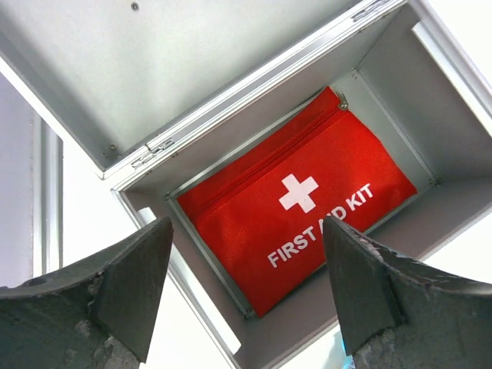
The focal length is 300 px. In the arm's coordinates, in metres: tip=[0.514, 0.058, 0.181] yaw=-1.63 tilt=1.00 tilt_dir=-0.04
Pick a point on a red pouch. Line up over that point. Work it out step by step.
Red pouch: pixel (258, 211)
Spot straight below the gripper: (249, 221)
Gap right in the image ≈ 0.008 m
Gap up in the image ≈ 0.010 m
Image right, in the arm's axes = (cos(yaw), sin(yaw)) = (cos(-1.63), sin(-1.63)) = (-0.059, -0.998)
Image up, in the arm's axes = (-sin(yaw), cos(yaw)) = (0.998, -0.059)
Move = gap right * image right + gap up * image up = 0.008 * (-0.059, -0.998) + 0.010 * (0.998, -0.059) = (0.010, -0.009) m
New position = tip + move = (0.514, 0.058) + (0.010, -0.009) = (0.524, 0.049) m
Distance to move = sqrt(0.010^2 + (-0.009)^2) = 0.013 m
Lined up already (within 0.02 m)? 0.013 < 0.02, so yes
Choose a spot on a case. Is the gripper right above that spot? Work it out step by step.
Case: pixel (164, 91)
Spot straight below the gripper: (249, 221)
Gap right in the image ≈ -0.057 m
Gap up in the image ≈ 0.091 m
Image right, in the arm's axes = (cos(yaw), sin(yaw)) = (cos(-1.63), sin(-1.63)) = (-0.059, -0.998)
Image up, in the arm's axes = (-sin(yaw), cos(yaw)) = (0.998, -0.059)
Move = gap right * image right + gap up * image up = -0.057 * (-0.059, -0.998) + 0.091 * (0.998, -0.059) = (0.094, 0.052) m
New position = tip + move = (0.514, 0.058) + (0.094, 0.052) = (0.608, 0.110) m
Distance to move = sqrt(0.094^2 + 0.052^2) = 0.107 m
Lined up (within 0.02 m)? 0.107 >= 0.02, so no
